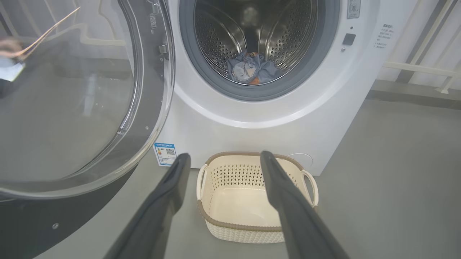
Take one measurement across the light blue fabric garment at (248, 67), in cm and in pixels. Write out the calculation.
Real size ≈ 15.4 cm
Opposite edges: (227, 67), (276, 67)
Size in pixels = 276 − 227 = 49 px
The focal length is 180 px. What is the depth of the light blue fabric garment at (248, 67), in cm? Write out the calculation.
Depth = focal length × real size ÷ size in pixels = 180 × 15.4 ÷ 49 = 56.6 cm
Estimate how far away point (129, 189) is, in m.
0.568
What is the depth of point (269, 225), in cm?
49.4
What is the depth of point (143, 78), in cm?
29.4
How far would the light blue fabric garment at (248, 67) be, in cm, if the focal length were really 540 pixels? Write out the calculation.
Depth = focal length × real size ÷ size in pixels = 540 × 15.4 ÷ 49 = 169.7 cm
